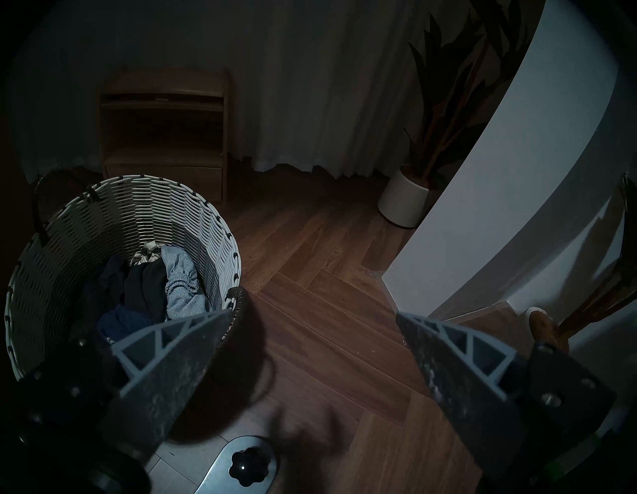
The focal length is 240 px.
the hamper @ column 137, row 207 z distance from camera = 435 mm
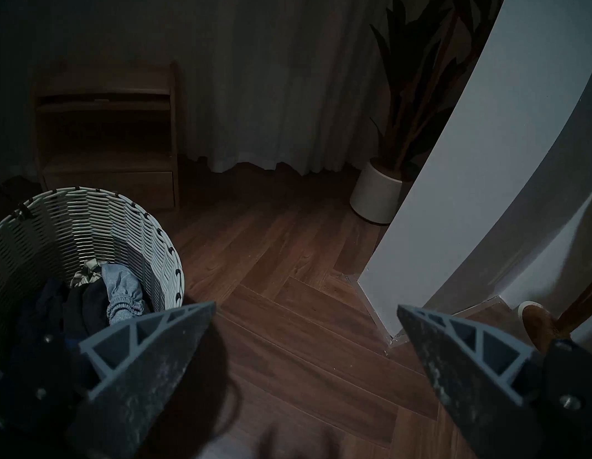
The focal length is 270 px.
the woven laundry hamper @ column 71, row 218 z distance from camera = 426 mm
